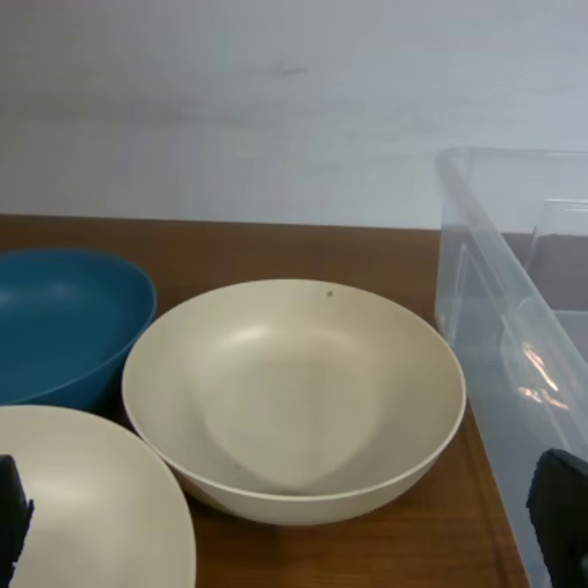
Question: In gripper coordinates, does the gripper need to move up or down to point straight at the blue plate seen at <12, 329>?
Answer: For pointing at the blue plate seen at <12, 329>, the required vertical shift in the tool frame is down.

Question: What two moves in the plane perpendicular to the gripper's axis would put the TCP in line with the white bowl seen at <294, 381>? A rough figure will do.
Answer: You'd move 1 cm to the right and 15 cm down.

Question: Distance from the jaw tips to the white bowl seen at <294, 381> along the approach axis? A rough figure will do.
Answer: Approximately 24 cm.

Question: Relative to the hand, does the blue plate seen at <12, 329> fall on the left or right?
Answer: From what I can see, left.

